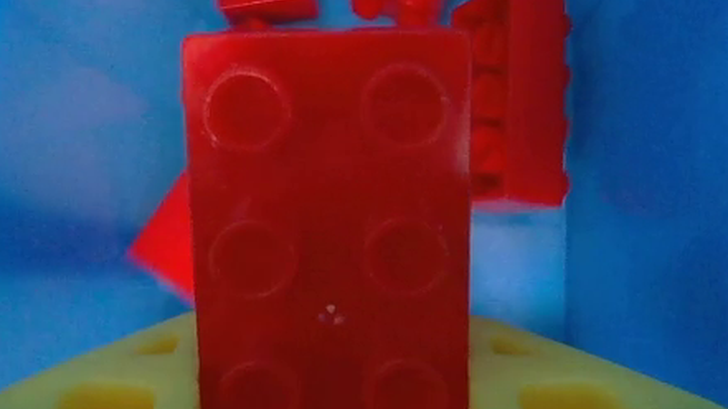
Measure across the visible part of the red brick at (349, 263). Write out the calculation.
Actual size: about 2.8 cm
Opposite edges: (193, 263), (468, 263)
Size in pixels = 468 - 193 = 275 px
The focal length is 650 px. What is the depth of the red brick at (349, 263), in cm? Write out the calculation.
Distance = focal length * actual size / size in pixels = 650 * 2.8 / 275 = 6.6 cm
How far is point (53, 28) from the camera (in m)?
0.141
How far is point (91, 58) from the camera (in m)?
0.157
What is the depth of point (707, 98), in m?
0.112
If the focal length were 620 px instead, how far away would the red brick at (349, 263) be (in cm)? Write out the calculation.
Distance = focal length * actual size / size in pixels = 620 * 2.8 / 275 = 6.3 cm
